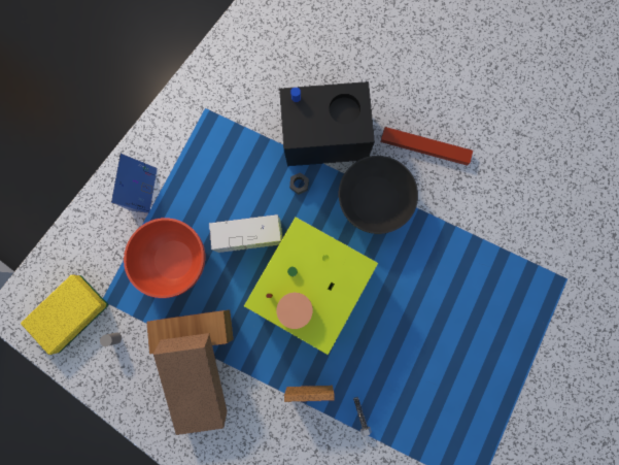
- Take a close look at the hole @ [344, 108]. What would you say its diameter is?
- 0.041 m
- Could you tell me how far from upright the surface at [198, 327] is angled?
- 90°
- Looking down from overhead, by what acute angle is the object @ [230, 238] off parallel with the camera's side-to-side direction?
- 7°
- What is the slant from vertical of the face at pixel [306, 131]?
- 90°
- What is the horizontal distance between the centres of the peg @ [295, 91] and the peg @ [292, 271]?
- 0.227 m
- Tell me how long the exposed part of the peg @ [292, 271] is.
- 0.009 m
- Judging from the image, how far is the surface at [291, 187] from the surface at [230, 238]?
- 0.116 m
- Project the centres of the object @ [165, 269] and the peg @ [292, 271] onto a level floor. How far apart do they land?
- 0.175 m
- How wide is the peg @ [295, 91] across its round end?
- 0.012 m
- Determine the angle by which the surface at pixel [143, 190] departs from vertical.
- 26°
